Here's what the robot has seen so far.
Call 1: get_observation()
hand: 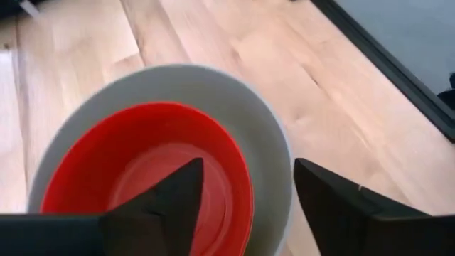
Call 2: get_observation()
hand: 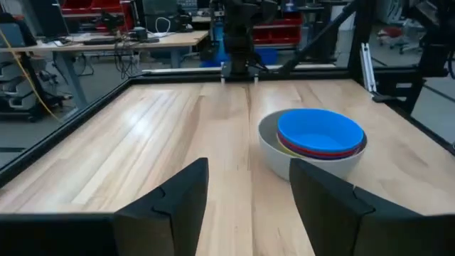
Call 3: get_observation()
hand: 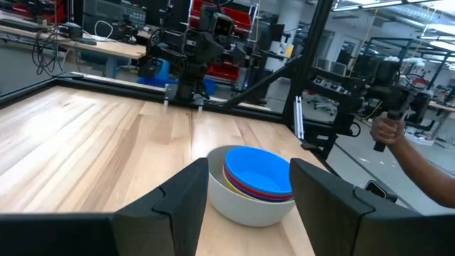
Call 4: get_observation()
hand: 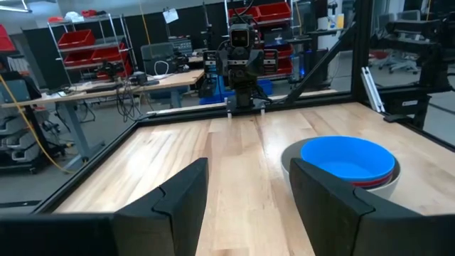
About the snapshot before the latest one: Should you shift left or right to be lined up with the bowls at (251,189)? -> right
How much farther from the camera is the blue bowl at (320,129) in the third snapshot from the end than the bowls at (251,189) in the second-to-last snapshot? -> 7cm
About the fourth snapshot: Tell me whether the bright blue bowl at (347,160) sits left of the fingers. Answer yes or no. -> no
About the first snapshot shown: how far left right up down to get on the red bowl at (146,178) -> 7cm left, 3cm down
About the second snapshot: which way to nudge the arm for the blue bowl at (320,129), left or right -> right
